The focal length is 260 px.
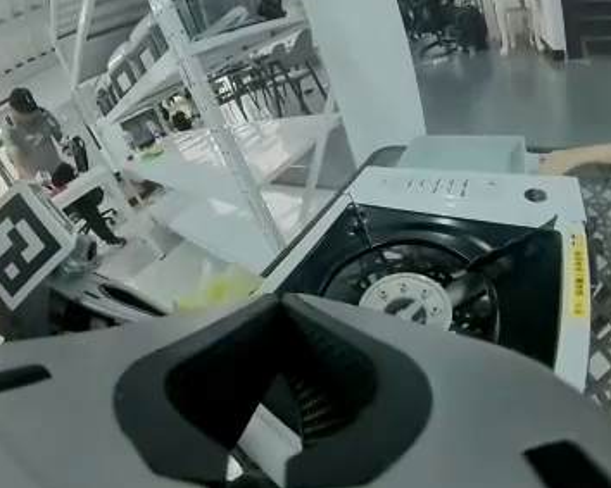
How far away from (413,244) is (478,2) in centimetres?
374.4

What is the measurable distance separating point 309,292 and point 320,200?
3.713 ft

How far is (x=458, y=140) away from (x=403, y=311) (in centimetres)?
37.1

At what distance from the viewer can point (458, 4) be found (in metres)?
1.987

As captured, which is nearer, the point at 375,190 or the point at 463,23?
the point at 375,190

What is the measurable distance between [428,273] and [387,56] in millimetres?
791

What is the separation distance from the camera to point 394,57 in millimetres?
694

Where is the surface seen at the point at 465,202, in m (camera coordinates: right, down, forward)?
(0.159, -0.034, 0.239)

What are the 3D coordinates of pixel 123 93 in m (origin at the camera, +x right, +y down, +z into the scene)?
(-0.918, -0.700, 0.966)

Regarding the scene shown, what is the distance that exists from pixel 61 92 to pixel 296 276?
16.527 feet

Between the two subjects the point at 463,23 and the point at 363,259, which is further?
the point at 463,23

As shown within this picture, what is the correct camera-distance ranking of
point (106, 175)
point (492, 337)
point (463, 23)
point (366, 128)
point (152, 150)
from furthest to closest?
point (463, 23), point (152, 150), point (106, 175), point (366, 128), point (492, 337)

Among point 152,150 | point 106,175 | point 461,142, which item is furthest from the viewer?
point 152,150

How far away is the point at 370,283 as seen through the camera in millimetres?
224

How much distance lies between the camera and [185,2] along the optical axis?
17.32 inches

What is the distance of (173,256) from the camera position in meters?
1.782

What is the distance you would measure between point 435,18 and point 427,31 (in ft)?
0.755

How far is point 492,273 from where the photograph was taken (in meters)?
0.181

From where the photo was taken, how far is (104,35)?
81.9cm

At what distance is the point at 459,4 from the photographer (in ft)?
6.461

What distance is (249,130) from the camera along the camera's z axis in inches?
47.66

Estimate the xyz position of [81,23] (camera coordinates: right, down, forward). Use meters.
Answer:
(-0.953, -0.858, 0.595)

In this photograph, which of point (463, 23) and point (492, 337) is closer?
point (492, 337)
